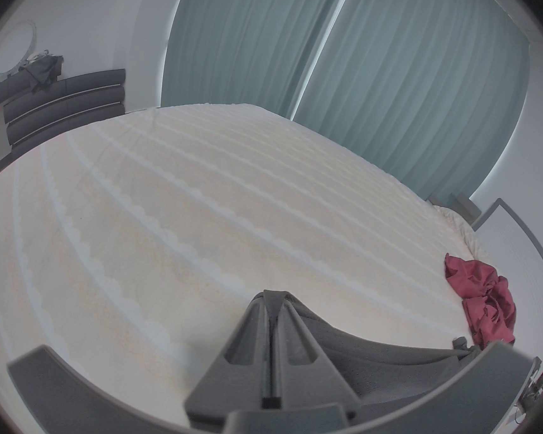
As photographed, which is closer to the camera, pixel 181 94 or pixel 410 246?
pixel 410 246

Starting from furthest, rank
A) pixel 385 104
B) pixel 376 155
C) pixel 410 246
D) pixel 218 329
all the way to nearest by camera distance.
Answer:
1. pixel 376 155
2. pixel 385 104
3. pixel 410 246
4. pixel 218 329

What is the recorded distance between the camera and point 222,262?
16.0 cm

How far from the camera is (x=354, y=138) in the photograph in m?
1.112

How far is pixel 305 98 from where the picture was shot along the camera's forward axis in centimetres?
106.8

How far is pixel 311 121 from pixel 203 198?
126.4 cm

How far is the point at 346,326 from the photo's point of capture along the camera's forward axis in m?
0.147

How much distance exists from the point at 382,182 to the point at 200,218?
0.759 m

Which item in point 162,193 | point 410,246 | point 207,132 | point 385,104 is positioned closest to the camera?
point 162,193

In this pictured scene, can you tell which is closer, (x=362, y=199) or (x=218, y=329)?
(x=218, y=329)

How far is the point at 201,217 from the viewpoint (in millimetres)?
191

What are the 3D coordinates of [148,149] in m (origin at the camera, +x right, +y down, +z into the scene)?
(-0.237, -0.131, 0.256)

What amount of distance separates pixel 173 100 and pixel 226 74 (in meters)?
0.760

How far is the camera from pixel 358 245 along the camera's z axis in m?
0.257

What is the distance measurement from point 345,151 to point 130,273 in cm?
97.7

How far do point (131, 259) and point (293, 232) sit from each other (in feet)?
0.639

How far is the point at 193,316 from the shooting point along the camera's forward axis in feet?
0.376

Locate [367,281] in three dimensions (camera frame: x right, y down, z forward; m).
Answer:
(0.137, 0.092, 0.204)

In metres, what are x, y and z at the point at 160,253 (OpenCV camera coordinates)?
(-0.111, 0.036, 0.141)

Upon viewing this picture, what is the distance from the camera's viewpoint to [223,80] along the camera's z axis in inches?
45.62

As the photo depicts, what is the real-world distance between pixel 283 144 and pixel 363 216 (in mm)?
330

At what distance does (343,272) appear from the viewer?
202 mm

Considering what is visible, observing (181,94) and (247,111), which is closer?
(247,111)
